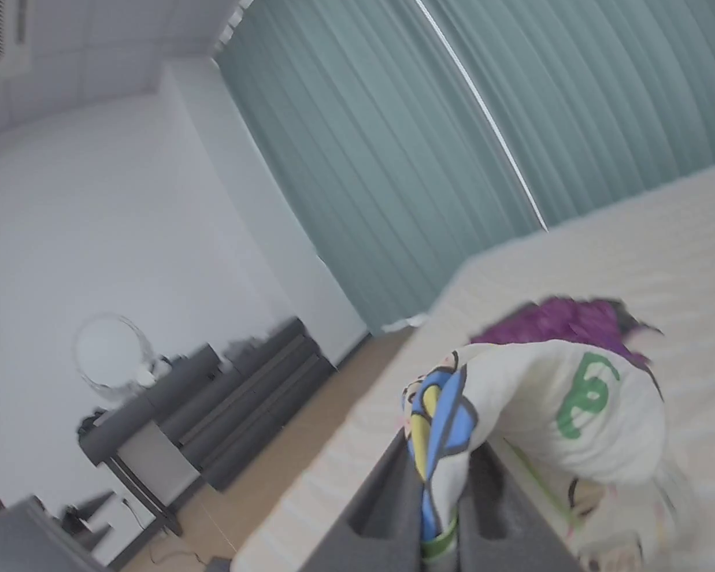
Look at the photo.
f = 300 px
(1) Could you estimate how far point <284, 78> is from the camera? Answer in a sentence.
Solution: From the viewpoint of this photo, point <284, 78> is 75.0 in away.
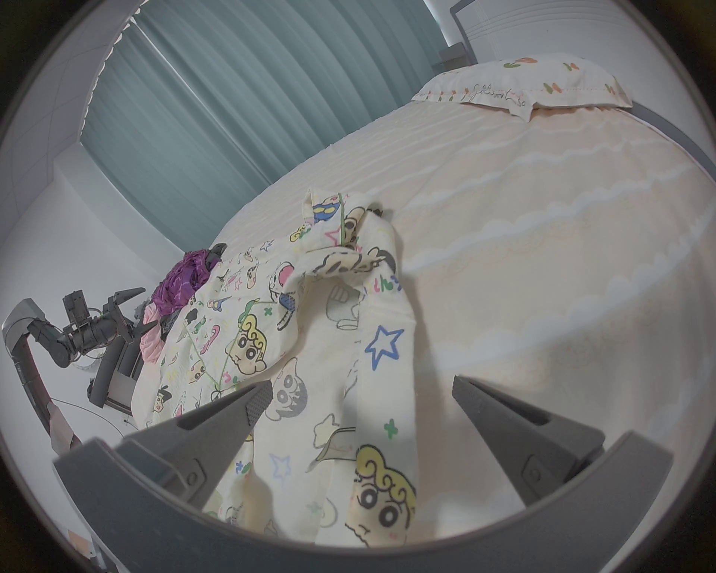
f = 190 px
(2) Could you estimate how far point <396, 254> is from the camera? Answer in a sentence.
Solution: From the viewpoint of this photo, point <396, 254> is 6.3 in away.
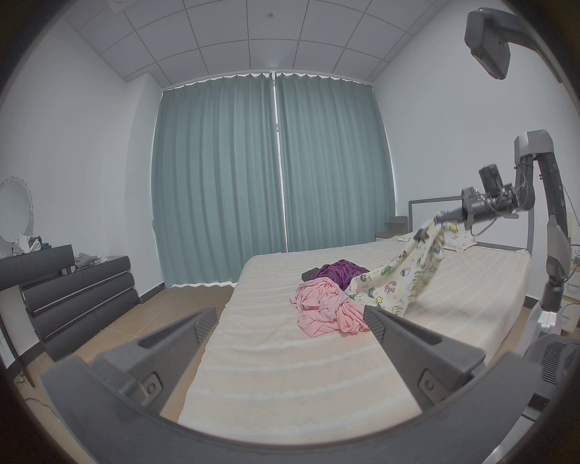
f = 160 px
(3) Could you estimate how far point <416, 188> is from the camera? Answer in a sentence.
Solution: From the viewpoint of this photo, point <416, 188> is 62.3 in away.
